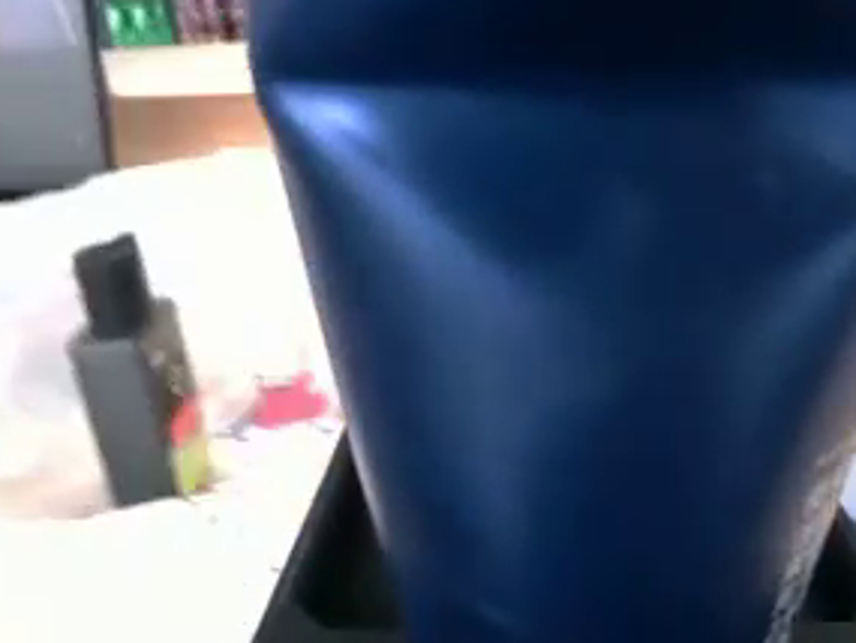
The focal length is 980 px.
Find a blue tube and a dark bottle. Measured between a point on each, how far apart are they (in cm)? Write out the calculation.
Blue tube: at (647, 55), depth ~ 4.3 cm
Dark bottle: at (127, 350), depth ~ 44.8 cm
Offset in the image plane ~ 16.8 cm
Depth offset = 44.8 - 4.3 = 40.5 cm
Straight-line distance = sqrt(offset in the image plane**2 + depth offset**2) = sqrt(16.8**2 + 40.5**2) = 43.8 cm
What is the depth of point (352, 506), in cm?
9.4
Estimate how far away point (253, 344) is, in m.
0.599
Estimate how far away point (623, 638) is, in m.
0.061
